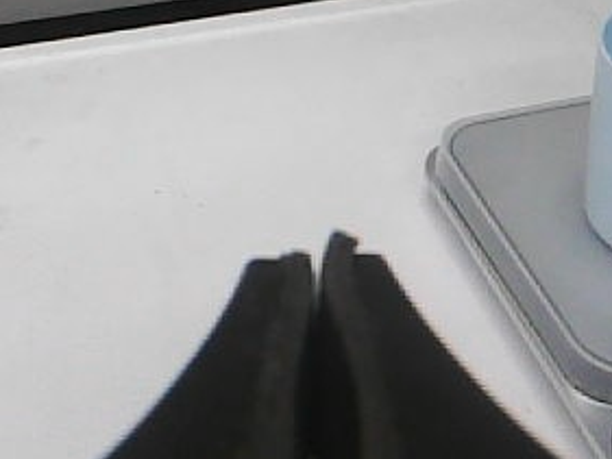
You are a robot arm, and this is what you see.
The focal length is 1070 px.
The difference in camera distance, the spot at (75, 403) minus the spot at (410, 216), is -3 inches.
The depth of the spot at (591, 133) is 16 inches.
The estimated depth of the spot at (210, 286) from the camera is 18 inches.
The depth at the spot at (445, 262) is 18 inches.
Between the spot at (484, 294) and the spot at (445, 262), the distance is 1 inch.
